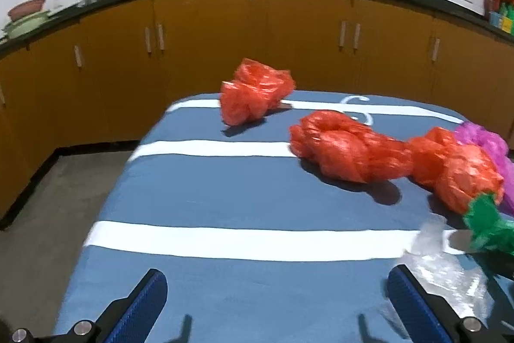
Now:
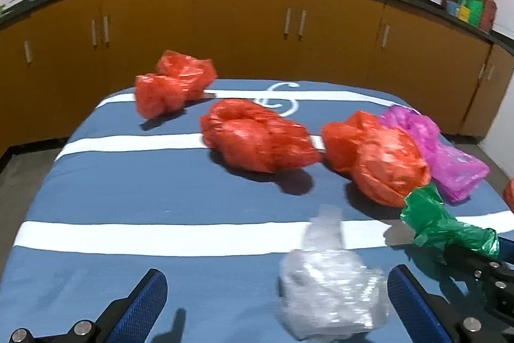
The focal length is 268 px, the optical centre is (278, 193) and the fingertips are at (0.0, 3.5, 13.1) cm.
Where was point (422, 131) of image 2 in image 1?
[494, 147]
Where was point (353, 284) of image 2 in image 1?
[458, 283]
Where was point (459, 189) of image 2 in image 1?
out of view
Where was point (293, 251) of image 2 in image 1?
[406, 254]
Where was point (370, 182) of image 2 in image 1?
[456, 194]
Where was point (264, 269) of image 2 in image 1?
[367, 273]
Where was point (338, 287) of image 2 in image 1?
[447, 285]
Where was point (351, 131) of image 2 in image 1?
[433, 145]
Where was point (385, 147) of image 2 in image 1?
[470, 161]
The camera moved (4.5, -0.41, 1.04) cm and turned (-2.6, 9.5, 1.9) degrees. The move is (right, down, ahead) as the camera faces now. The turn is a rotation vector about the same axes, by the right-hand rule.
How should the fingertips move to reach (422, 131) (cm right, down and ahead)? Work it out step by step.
Same point in image 1: (494, 147)
Lens distortion: too large to triangulate
Depth by eye: about 24.1 cm
Right of the camera: about 14.8 cm
Down from the camera: about -6.4 cm
Offset = (right, down, depth) - fingertips = (14.8, -6.4, 24.1) - (0.0, 3.5, 13.1) = (14.8, -9.9, 11.0) cm
Between the fingers? no
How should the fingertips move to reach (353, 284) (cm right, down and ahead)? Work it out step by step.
Same point in image 1: (458, 283)
Lens distortion: too large to triangulate
Depth by eye: about 12.9 cm
Right of the camera: about 3.9 cm
Down from the camera: about 4.7 cm
Offset = (right, down, depth) - fingertips = (3.9, 4.7, 12.9) - (0.0, 3.5, 13.1) = (3.9, 1.2, -0.2) cm
Between the fingers? maybe
